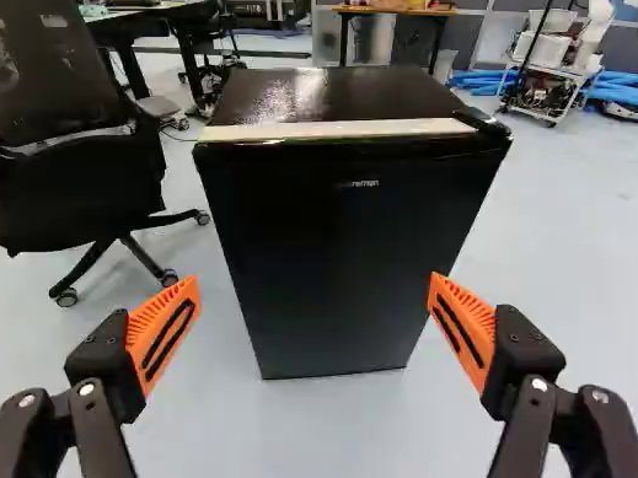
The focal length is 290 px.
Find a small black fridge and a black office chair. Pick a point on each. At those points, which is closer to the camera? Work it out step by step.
Small black fridge: pixel (333, 245), depth ≈ 52.8 cm
Black office chair: pixel (51, 133), depth ≈ 91.1 cm
Comparison: 52.8 < 91.1
Closer to the camera: small black fridge
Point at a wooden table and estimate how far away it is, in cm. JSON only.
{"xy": [391, 11], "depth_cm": 236.2}
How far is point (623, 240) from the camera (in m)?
1.353
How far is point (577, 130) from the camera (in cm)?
224.7
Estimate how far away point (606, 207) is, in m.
1.542
